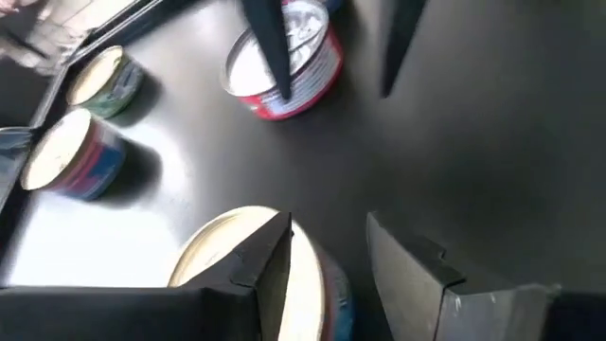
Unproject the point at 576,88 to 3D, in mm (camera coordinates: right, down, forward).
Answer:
(126, -39, 141)

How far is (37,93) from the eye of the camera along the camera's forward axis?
274.1 centimetres

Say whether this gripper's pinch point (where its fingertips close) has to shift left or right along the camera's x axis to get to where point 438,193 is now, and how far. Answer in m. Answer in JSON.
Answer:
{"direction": "right", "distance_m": 0.055}

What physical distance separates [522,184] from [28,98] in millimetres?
3645

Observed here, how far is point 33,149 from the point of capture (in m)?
0.415

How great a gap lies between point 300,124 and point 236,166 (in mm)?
56

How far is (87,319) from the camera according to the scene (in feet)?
0.111

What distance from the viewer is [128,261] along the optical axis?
0.763 feet

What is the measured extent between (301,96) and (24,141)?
1.444ft

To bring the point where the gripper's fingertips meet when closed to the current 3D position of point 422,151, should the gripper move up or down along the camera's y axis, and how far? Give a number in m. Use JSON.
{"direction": "up", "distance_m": 0.031}

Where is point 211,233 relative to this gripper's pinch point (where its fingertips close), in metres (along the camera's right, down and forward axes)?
(-0.054, 0.009, 0.034)

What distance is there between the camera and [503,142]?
5.72 inches

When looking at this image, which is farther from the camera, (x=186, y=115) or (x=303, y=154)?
(x=186, y=115)

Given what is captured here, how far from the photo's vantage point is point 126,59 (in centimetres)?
35.3

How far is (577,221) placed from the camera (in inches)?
4.70

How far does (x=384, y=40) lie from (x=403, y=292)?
0.239 ft

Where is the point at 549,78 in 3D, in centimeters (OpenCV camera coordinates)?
(12.0, -4.7, 14.9)

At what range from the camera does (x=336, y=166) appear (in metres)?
0.183

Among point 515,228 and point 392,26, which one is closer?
point 392,26

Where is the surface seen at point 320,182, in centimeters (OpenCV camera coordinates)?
(0.9, 0.5, 18.4)

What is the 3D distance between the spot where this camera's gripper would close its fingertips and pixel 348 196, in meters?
0.063

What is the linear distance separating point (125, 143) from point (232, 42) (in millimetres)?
153

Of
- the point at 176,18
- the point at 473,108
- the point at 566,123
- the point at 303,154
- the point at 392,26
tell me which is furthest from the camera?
the point at 176,18

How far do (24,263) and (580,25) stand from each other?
47.8 cm

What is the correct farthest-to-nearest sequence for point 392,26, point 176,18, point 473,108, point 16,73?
point 16,73 > point 176,18 > point 473,108 > point 392,26

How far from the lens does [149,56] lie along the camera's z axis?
1.282ft

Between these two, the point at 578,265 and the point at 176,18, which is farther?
the point at 176,18
